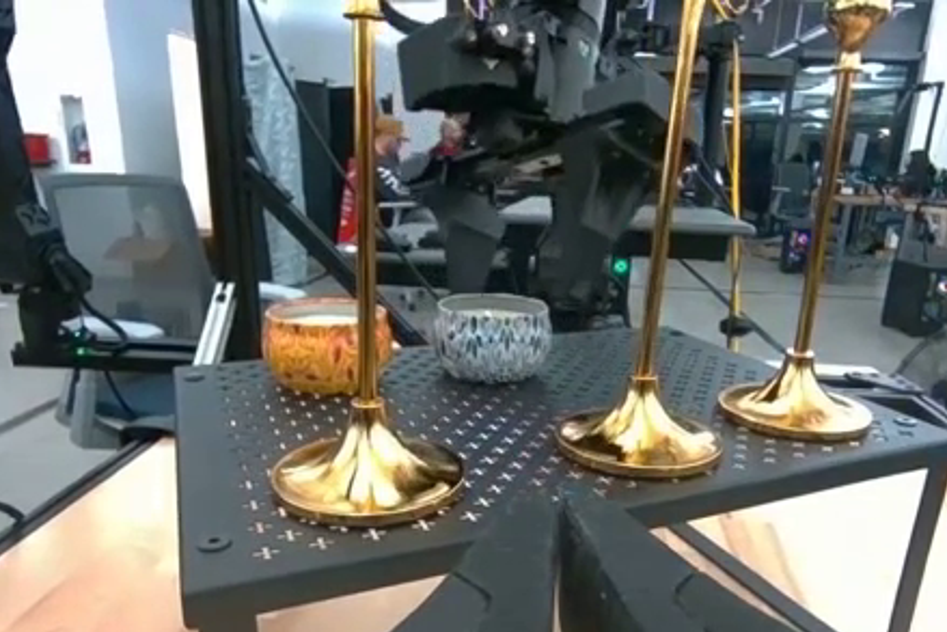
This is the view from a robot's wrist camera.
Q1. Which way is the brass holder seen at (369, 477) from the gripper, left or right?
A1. left

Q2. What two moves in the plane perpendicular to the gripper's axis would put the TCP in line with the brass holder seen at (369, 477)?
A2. left by 0.050 meters; down by 0.049 meters

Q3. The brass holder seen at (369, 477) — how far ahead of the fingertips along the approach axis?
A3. 0.107 meters

